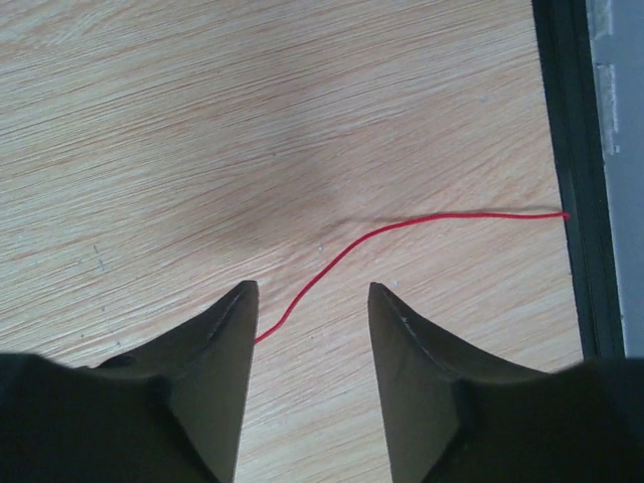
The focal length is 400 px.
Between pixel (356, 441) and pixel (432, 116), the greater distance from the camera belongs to pixel (356, 441).
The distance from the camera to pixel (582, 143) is 230 millimetres.
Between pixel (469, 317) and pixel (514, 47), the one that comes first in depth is pixel (514, 47).
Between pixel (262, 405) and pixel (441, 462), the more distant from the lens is pixel (262, 405).
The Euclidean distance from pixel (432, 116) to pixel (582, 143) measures 124 millimetres.
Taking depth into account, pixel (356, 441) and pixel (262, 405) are 58 millimetres apart.
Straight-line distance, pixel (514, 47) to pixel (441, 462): 165 millimetres.
